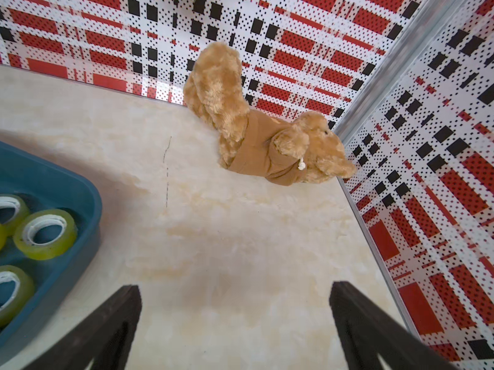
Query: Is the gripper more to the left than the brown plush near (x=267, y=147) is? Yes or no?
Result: Yes
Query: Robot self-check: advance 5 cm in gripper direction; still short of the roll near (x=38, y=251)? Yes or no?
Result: Yes
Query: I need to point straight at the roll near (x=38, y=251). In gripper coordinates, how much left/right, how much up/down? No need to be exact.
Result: In gripper coordinates, pointing the fingers straight at the roll near (x=38, y=251) calls for a shift of 20 cm to the left and 7 cm down.
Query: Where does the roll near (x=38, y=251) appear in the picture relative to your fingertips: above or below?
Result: The roll near (x=38, y=251) appears above the fingertips in the picture.
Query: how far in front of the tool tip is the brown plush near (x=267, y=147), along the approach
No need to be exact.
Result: The fingertips would draw even with the brown plush near (x=267, y=147) after a forward move of 26 cm.
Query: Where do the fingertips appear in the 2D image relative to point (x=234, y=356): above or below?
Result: In the 2D image, the fingertips are above point (x=234, y=356).
